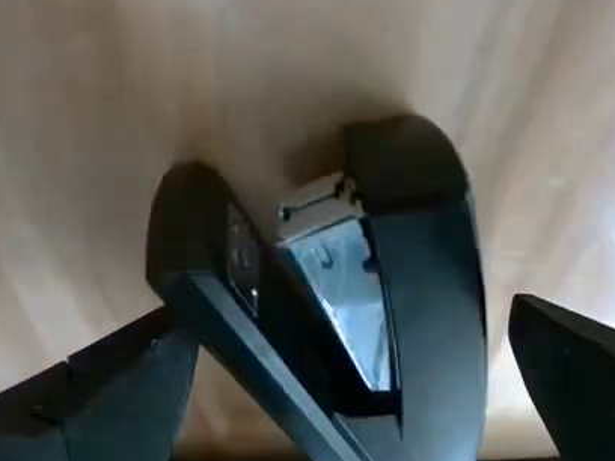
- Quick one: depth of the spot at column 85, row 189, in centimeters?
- Approximately 10.8 cm.
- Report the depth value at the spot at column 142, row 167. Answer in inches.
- Approximately 4.2 in.
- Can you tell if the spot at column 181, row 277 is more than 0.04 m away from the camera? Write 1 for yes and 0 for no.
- 1
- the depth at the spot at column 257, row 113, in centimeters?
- Approximately 9.9 cm.
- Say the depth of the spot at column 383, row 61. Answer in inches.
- Approximately 3.7 in.
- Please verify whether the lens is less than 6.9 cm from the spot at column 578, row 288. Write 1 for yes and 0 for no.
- 0
